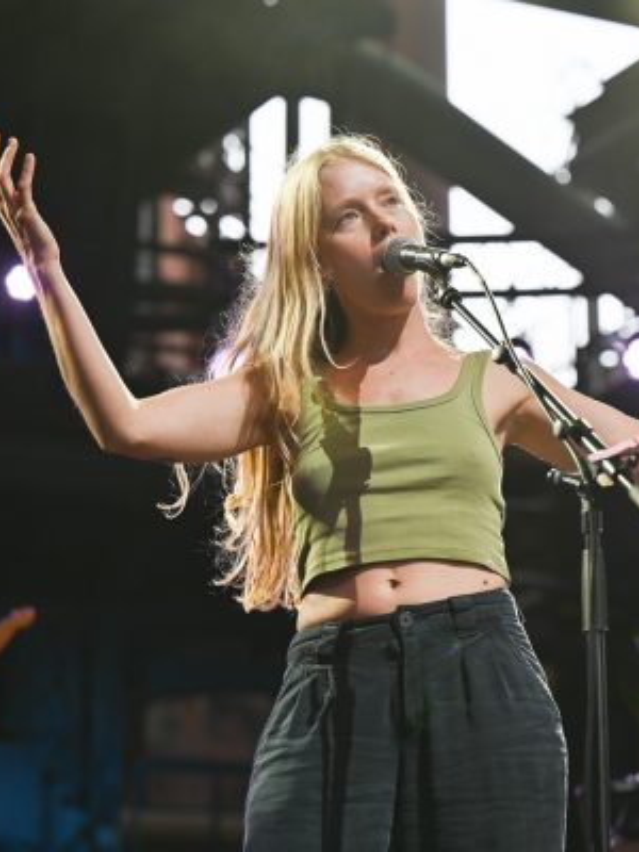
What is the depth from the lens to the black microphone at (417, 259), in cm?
262.5
